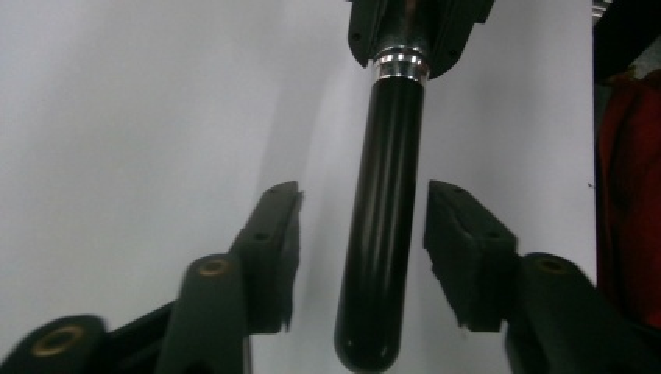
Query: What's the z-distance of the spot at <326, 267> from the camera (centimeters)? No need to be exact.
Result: About 15 cm.
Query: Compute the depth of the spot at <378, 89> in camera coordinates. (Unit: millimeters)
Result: Close to 104 mm.
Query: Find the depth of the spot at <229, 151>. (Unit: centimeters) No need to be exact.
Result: 16 cm, roughly.
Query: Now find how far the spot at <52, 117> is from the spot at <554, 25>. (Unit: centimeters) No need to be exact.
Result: Around 27 cm, point to point.
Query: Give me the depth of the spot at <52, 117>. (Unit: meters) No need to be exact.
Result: Around 0.16 m.
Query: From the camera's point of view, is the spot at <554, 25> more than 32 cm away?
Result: No
